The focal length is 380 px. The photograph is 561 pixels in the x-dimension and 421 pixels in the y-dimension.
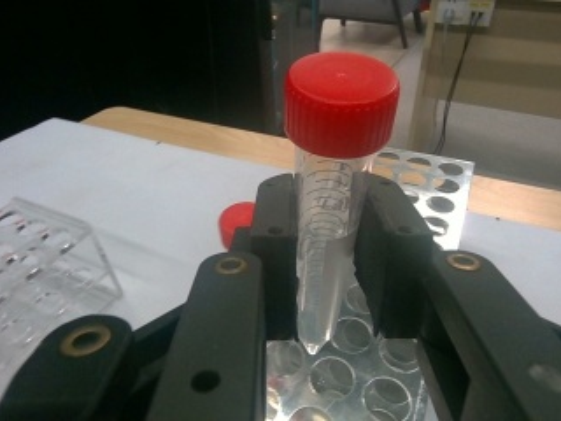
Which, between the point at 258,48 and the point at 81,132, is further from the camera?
the point at 258,48

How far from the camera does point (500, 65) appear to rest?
49.52 inches

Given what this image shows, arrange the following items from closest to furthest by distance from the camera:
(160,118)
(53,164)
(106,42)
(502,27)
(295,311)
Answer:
(295,311) < (53,164) < (160,118) < (106,42) < (502,27)

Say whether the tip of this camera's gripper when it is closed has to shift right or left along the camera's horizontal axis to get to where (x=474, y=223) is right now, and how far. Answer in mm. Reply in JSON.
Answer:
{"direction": "right", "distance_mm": 165}

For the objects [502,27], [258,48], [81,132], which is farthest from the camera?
[258,48]

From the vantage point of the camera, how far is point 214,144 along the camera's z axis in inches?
20.80

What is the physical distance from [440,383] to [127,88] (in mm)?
1318

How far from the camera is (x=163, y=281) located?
31.0cm

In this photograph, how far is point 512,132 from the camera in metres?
1.893

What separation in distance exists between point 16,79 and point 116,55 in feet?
1.024

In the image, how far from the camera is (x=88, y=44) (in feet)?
3.476

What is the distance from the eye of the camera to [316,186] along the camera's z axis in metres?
0.070

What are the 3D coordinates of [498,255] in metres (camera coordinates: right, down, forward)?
(0.184, 0.038, 0.311)

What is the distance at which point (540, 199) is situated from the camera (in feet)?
1.295

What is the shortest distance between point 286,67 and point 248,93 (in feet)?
0.963

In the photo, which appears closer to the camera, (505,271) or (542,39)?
(505,271)

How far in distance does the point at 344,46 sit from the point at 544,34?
7.605ft

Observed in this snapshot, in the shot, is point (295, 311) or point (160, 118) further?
point (160, 118)

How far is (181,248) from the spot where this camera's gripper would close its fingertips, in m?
0.250

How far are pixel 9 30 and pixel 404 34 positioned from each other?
318.5 cm

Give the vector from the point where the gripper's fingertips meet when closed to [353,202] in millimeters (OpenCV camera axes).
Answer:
(0, -8, -37)

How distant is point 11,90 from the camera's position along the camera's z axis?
2.969ft

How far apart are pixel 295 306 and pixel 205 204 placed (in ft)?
1.039

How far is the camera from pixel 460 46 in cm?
128.4

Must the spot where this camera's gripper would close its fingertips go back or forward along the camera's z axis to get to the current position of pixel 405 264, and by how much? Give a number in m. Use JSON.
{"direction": "back", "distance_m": 0.038}

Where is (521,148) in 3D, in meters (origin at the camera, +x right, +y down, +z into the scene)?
(1.156, -0.299, 1.766)

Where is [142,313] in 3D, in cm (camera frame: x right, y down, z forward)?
(-10.1, 7.6, 28.6)
